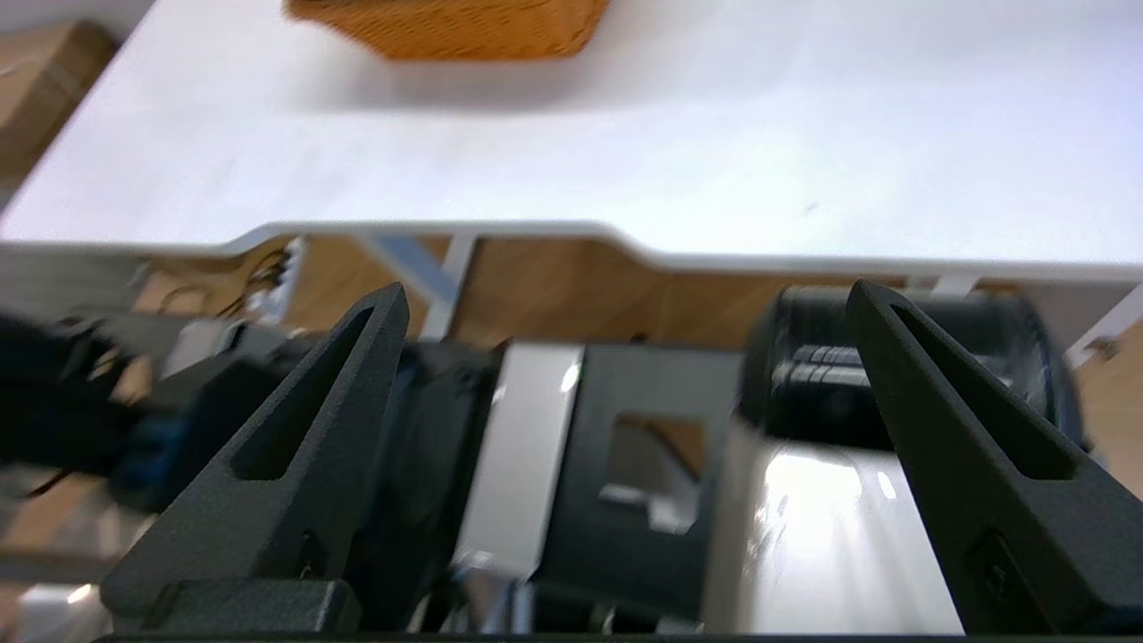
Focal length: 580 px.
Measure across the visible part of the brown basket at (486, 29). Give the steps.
Actual size ≈ 24.0 cm
Edges: (337, 29), (594, 29)
Size in pixels = 594 - 337 = 257 px
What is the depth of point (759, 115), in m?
0.42
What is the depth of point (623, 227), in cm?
41.0
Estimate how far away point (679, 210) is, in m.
0.40
